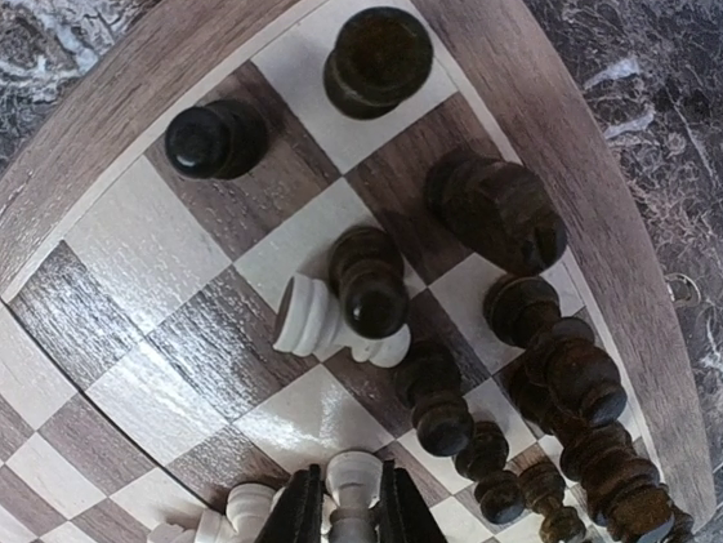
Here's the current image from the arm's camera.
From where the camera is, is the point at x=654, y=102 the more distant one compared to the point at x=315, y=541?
yes
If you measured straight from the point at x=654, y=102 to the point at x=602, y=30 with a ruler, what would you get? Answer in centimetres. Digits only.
2.8
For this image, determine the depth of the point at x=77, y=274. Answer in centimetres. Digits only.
8.9
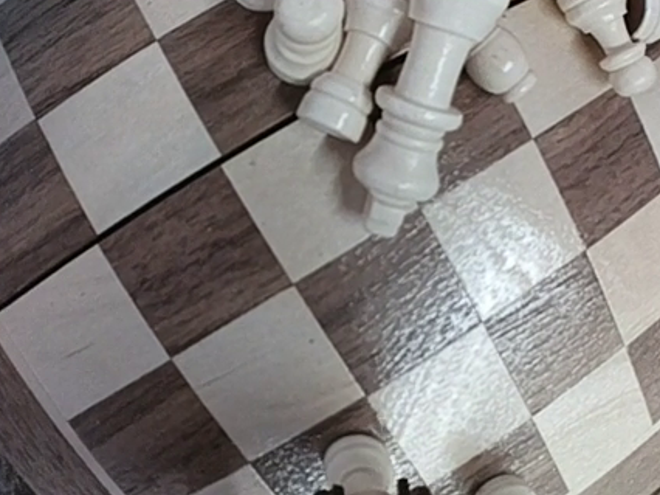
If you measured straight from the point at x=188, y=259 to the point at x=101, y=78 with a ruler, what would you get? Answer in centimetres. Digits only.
4.2
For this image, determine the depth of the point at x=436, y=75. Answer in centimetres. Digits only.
8.6
